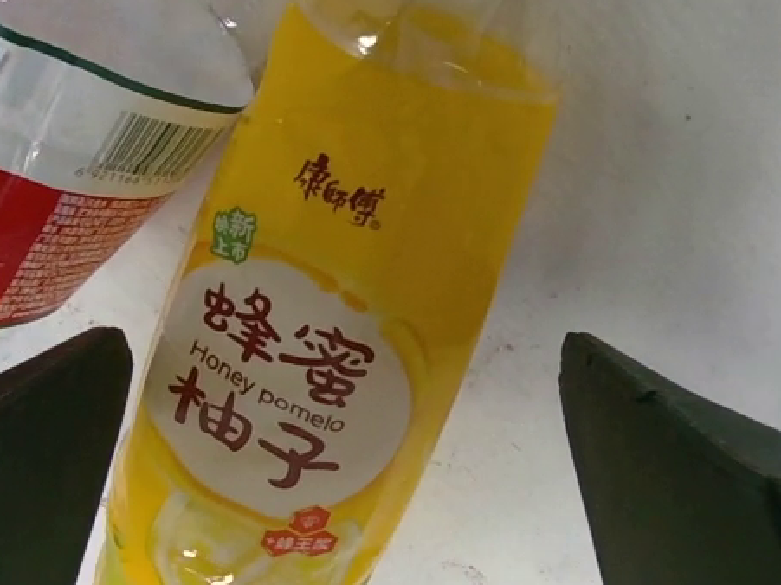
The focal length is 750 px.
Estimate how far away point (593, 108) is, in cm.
14.9
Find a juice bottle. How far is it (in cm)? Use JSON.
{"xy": [359, 217], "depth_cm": 11.5}
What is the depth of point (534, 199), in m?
0.163
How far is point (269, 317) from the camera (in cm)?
12.7
